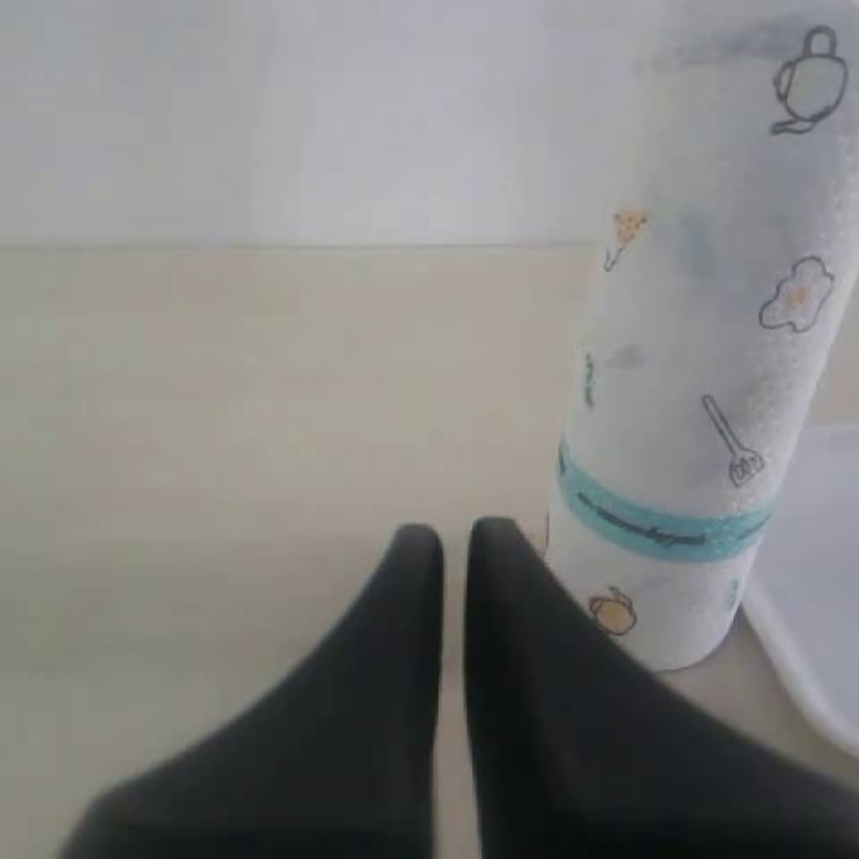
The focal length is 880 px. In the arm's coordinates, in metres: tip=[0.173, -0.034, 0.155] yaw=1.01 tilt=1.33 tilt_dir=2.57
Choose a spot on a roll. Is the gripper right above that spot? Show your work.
Roll: pixel (718, 342)
Going straight down, the gripper lands: below the picture
Error right in the picture ≈ 0.079 m
Error up in the picture ≈ 0.144 m
Picture right, in the arm's axes = (cos(yaw), sin(yaw)) = (cos(1.01), sin(1.01)) = (0.532, 0.847)
Picture up, in the arm's axes = (-sin(yaw), cos(yaw)) = (-0.847, 0.532)
Move = error right × picture right + error up × picture up = 0.079 × (0.532, 0.847) + 0.144 × (-0.847, 0.532) = (-0.080, 0.144) m
Target = tip + move = (0.173, -0.034) + (-0.080, 0.144) = (0.093, 0.110) m
Length of the move = √((-0.080)² + 0.144²) = 0.165 m
Lined up (within 0.02 m)? 0.165 ≥ 0.02, so no
